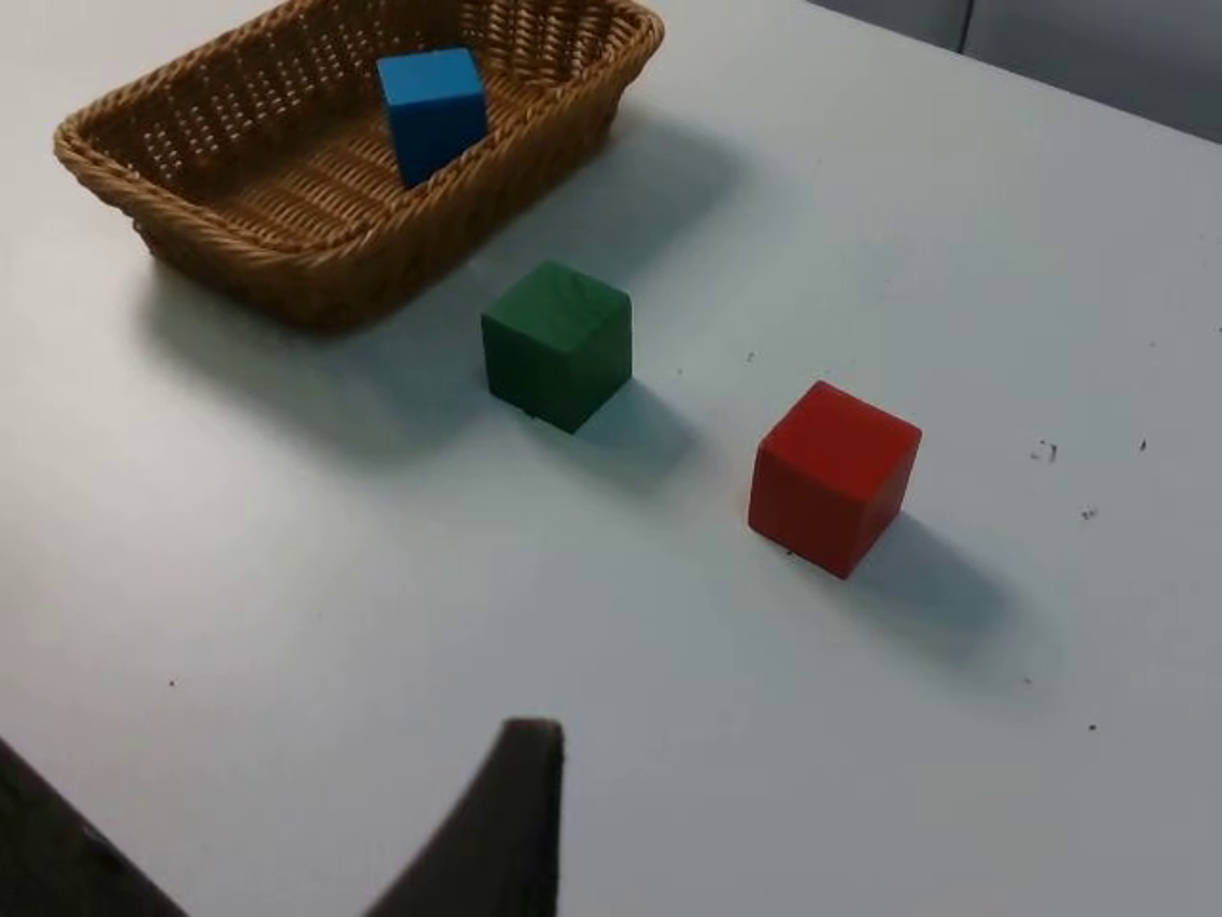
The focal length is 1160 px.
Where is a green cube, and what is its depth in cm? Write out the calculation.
Pixel: (558, 344)
Edges: (526, 414), (587, 276)
Size in pixels = sqrt((587 - 526)**2 + (414 - 276)**2) = 151 px
True size ~ 6.9 cm
Depth = focal length * true size / size in pixels = 1160 * 6.9 / 151 = 53.0 cm
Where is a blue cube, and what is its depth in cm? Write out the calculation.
Pixel: (434, 113)
Edges: (388, 124), (485, 103)
Size in pixels = sqrt((485 - 388)**2 + (124 - 103)**2) = 99 px
True size ~ 5.2 cm
Depth = focal length * true size / size in pixels = 1160 * 5.2 / 99 = 60.9 cm
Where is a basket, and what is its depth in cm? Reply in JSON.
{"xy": [289, 268], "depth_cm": 51.3}
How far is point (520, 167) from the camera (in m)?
0.606
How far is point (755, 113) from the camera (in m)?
0.717
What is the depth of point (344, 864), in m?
0.403
